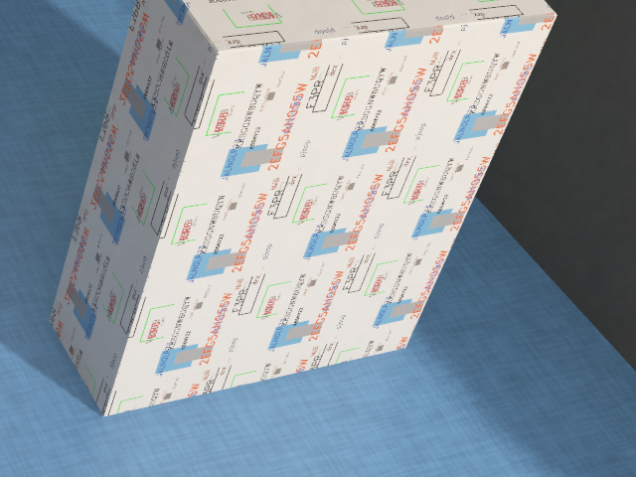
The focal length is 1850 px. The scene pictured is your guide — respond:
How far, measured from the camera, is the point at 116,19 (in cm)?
101.9

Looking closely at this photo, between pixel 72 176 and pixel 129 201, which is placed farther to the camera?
pixel 72 176

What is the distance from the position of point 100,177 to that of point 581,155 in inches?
10.69

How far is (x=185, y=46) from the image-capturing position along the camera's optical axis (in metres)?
0.693

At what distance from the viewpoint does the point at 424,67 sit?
74.1 cm

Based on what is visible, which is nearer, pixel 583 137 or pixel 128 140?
pixel 128 140

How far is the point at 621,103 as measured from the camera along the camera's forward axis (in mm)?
895

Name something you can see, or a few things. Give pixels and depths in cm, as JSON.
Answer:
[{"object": "box", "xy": [280, 185], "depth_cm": 74.9}]

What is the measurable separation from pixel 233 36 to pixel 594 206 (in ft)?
0.987

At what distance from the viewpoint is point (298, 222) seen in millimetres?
773

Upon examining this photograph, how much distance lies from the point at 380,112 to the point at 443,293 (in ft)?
0.659

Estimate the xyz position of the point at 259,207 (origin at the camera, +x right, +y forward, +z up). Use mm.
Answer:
(-24, 752, 13)

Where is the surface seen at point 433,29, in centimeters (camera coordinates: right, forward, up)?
(4.6, 72.7, 8.2)

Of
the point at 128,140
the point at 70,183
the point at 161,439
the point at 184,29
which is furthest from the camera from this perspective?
the point at 70,183

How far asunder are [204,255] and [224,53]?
0.365ft

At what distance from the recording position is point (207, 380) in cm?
82.3

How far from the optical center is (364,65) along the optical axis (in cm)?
72.1

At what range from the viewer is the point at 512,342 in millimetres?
916
